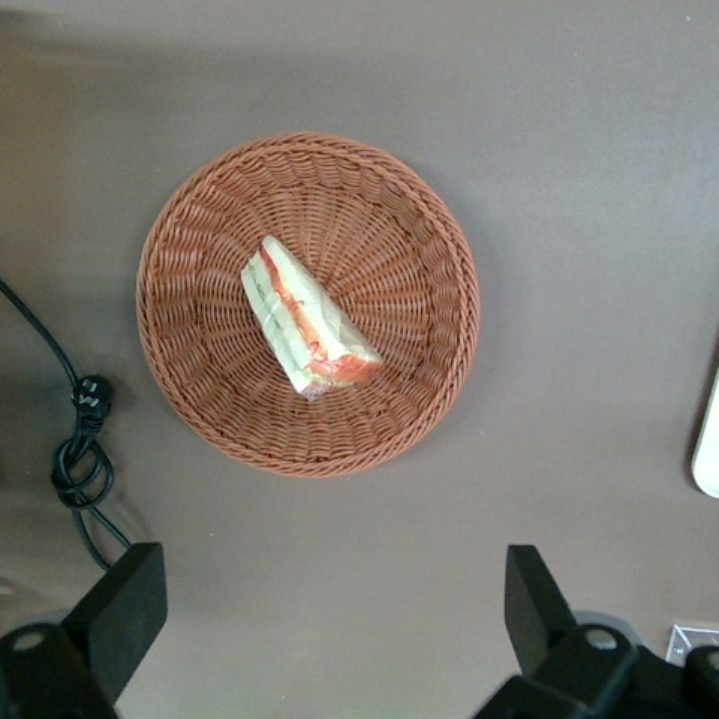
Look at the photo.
Query: how much the gripper must go left-right, up-down and front-back for touching the pale triangular sandwich wedge seen at (307, 316)? Give it in centimeters.
Result: left 4.4, up 4.3 and forward 29.5
Query: What's the forward offset of the round reddish-brown wicker basket seen at (426, 405) from the fingertips along the tool axis? Give it in centimeters. Leave out the unit.
Result: 34.8
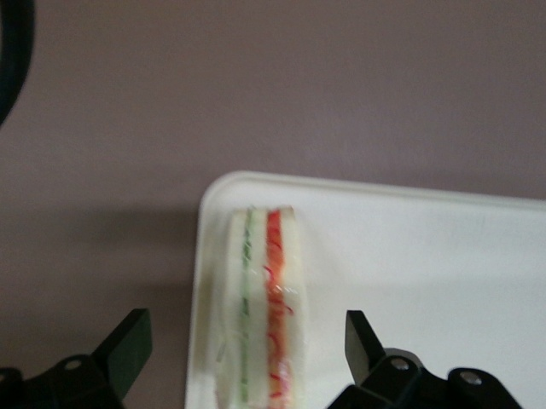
Query: What's the forward offset of the sandwich seen at (259, 307) from the fingertips along the tool axis? Give it in centimeters. Leave out the unit.
Result: 3.8
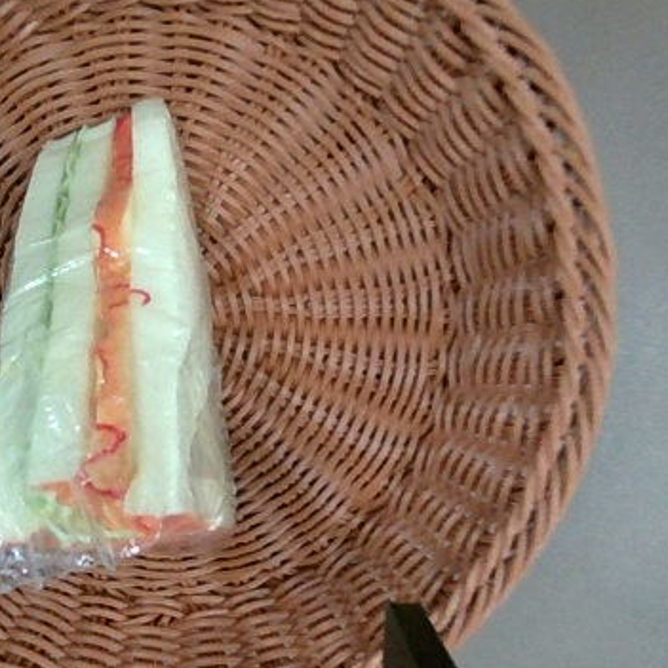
Query: What's the forward offset of the basket seen at (451, 311) from the fingertips along the tool axis? Give it in centimeters. Leave out the unit.
Result: 11.3
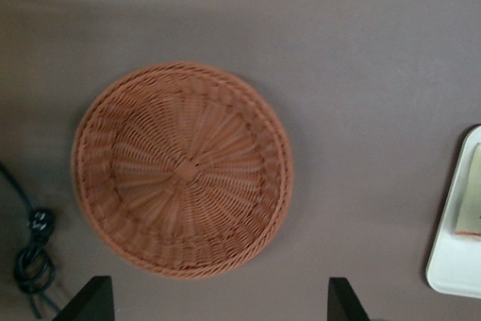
Query: What's the forward offset of the reddish-brown wicker basket seen at (183, 168) from the fingertips along the tool axis? Give it in centimeters. Leave out the unit.
Result: 36.1
